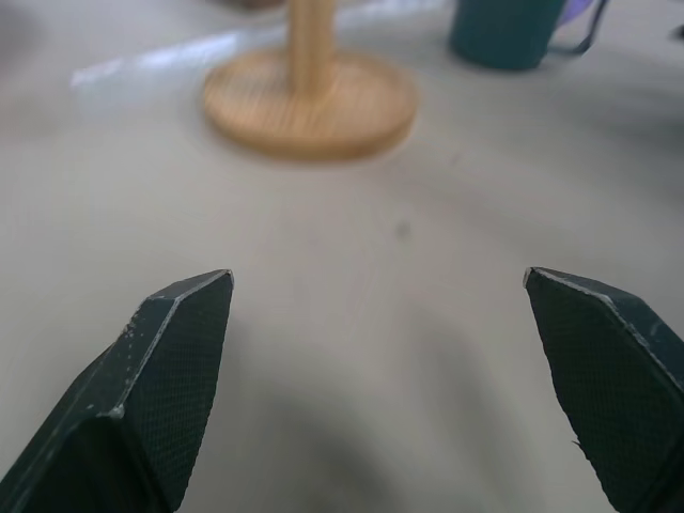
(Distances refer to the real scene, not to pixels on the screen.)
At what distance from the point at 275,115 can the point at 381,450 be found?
0.17 metres

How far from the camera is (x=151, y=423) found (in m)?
0.06

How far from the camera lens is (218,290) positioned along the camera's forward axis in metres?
0.10

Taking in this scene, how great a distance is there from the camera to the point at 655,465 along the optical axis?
0.197 ft

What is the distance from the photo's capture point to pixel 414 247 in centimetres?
16.8

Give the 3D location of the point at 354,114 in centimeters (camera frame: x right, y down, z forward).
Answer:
(0.6, -7.5, 21.9)

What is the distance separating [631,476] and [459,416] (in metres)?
0.06

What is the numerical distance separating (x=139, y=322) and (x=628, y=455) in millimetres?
81

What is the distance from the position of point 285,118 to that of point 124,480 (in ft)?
0.61

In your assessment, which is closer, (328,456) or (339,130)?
(328,456)

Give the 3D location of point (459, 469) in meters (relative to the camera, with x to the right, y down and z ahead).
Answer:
(0.030, 0.054, 0.107)

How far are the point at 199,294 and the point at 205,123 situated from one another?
6.72 inches

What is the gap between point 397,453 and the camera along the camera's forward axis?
11.1 centimetres

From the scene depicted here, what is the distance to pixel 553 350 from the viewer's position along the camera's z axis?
92 mm

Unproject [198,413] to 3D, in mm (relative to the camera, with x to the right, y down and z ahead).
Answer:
(-27, 29, 78)

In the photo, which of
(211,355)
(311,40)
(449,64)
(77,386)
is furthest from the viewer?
(449,64)

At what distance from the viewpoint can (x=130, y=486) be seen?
0.06m

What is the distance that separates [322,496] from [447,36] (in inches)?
13.19

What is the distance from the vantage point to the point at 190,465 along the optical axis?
0.07 metres

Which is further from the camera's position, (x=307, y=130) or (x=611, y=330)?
(x=307, y=130)

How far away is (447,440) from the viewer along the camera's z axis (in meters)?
0.11

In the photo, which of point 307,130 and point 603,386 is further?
point 307,130

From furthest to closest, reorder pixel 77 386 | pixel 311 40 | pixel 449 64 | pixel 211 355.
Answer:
pixel 449 64, pixel 311 40, pixel 211 355, pixel 77 386
